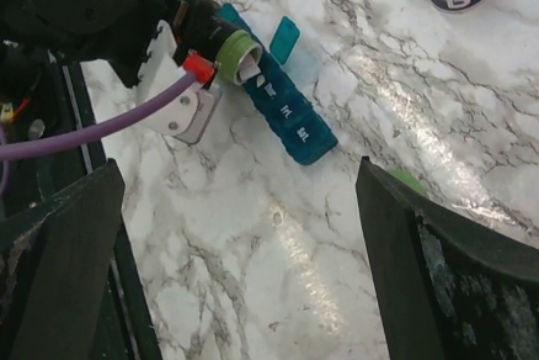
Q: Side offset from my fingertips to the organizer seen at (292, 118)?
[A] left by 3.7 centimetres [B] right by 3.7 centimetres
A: [B]
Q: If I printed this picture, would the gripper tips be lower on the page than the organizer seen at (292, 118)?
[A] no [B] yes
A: [B]
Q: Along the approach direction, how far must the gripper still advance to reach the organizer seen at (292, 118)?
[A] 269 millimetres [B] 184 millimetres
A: [B]
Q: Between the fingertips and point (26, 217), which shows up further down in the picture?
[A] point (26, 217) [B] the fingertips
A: [A]
